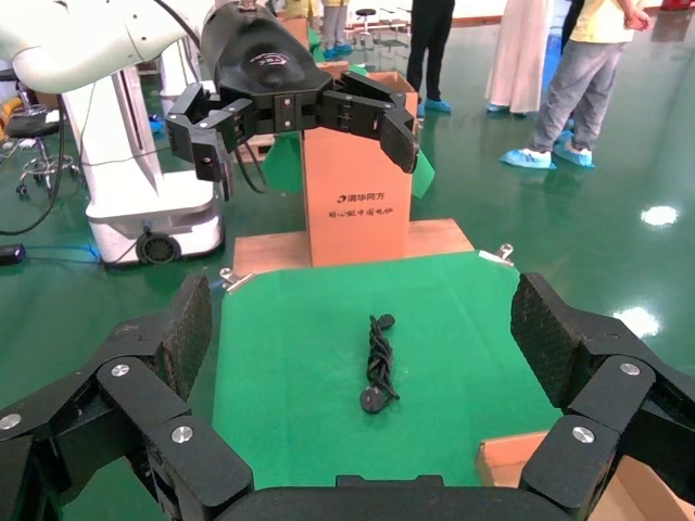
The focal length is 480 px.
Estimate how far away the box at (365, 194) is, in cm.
182.4
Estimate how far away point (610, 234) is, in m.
2.262
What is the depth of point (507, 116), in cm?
369.6
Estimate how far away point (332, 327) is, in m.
0.854
